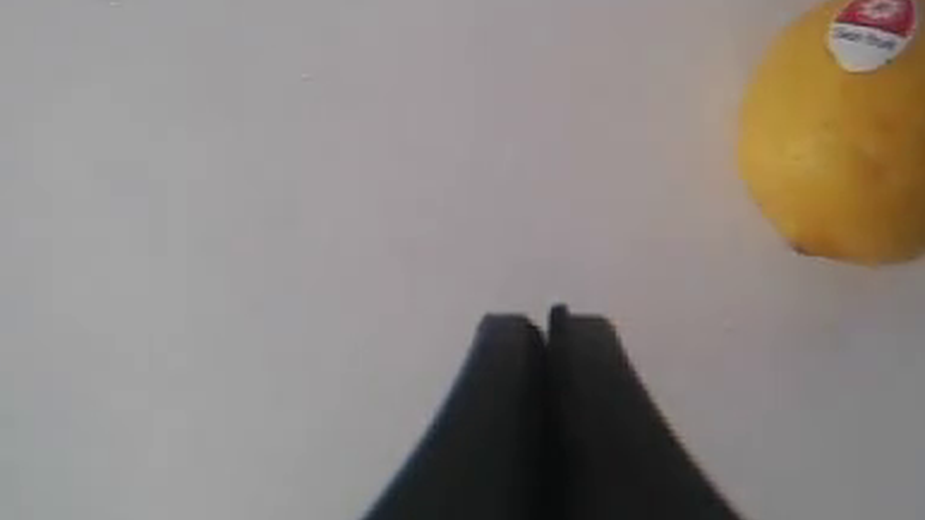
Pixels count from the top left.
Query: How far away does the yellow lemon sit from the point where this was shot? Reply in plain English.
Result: Looking through the camera, the yellow lemon is about 234 mm away.
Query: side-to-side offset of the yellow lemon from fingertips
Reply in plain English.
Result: Seen from the wrist camera, the yellow lemon is offset from the fingertips by 68 mm to the right.
